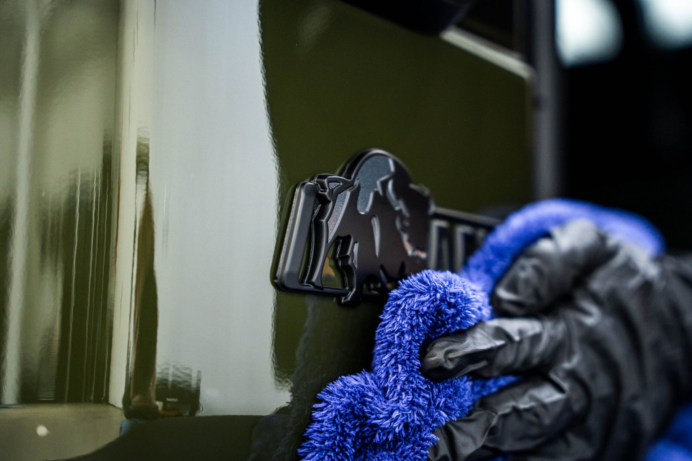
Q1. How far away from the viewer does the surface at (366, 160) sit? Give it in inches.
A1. Approx. 11.0 inches

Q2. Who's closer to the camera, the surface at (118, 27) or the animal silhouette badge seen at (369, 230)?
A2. The surface at (118, 27)

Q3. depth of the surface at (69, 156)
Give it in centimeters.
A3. Approx. 22.9 centimeters

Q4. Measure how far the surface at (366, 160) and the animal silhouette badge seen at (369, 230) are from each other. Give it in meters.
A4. Approx. 0.034 meters

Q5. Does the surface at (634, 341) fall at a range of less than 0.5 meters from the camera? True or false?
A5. True

